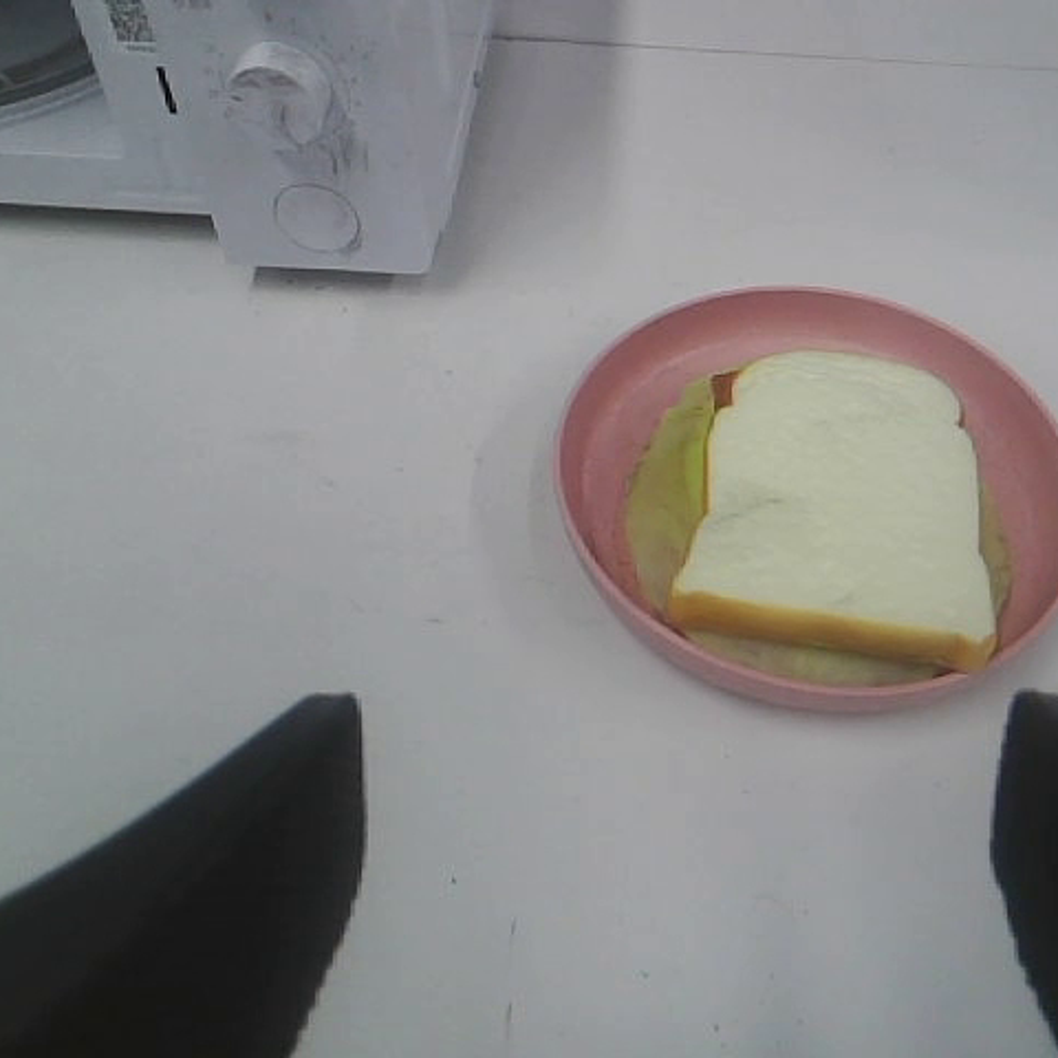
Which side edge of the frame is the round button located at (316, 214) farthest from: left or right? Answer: right
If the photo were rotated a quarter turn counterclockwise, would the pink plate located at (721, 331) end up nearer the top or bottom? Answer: top
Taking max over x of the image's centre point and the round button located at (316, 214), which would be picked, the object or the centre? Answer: the centre
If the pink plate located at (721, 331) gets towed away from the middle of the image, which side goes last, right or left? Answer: left
